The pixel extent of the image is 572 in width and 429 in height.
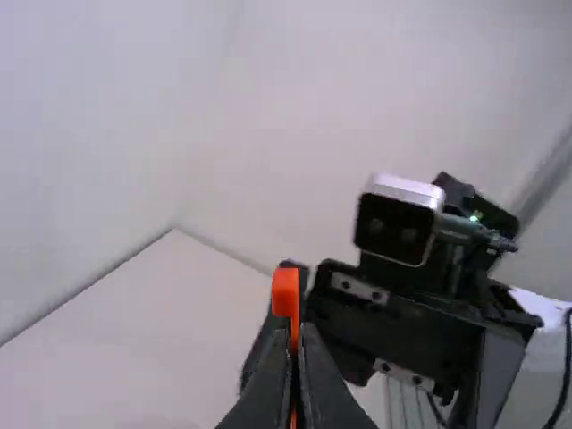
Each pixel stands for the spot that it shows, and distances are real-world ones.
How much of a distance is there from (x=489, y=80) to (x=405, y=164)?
0.819 feet

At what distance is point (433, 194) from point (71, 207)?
0.589 m

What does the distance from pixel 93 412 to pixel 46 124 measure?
40.9cm

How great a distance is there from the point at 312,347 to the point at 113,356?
0.635 meters

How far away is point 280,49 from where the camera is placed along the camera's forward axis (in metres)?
0.826

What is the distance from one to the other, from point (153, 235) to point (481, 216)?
83.7 cm

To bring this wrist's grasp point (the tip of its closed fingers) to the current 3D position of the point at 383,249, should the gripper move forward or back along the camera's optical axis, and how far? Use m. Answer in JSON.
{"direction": "forward", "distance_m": 0.086}

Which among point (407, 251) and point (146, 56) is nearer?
point (407, 251)

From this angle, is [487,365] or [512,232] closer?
[487,365]

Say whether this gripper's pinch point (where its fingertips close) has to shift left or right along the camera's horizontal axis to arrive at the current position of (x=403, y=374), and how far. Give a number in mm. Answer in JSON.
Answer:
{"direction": "right", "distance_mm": 65}

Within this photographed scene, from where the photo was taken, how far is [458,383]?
0.193 meters

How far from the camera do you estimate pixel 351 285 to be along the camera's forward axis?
8.38 inches

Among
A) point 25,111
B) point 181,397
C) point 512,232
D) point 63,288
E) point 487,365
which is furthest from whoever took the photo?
point 63,288

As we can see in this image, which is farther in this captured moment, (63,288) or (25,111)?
(63,288)

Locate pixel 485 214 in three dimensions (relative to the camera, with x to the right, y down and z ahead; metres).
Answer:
(0.137, -0.003, 0.248)

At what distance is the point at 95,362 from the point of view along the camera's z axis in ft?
1.861

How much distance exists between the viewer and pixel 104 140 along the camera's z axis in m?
0.575

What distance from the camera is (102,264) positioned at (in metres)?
0.733

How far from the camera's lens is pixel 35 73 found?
1.346 ft

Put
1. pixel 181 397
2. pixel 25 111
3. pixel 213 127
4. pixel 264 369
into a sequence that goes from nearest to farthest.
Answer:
pixel 264 369 < pixel 25 111 < pixel 181 397 < pixel 213 127

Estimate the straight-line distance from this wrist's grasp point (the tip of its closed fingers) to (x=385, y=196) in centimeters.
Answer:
9.9

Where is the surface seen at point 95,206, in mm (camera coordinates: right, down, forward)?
(-361, -20, 631)

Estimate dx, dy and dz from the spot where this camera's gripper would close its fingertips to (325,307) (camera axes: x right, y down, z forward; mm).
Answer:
(20, 22, 125)

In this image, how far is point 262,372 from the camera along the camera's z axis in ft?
0.221

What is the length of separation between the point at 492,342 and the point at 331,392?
0.481 ft

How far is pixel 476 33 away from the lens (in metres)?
0.735

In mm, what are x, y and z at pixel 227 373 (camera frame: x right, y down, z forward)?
(-126, 294, 658)
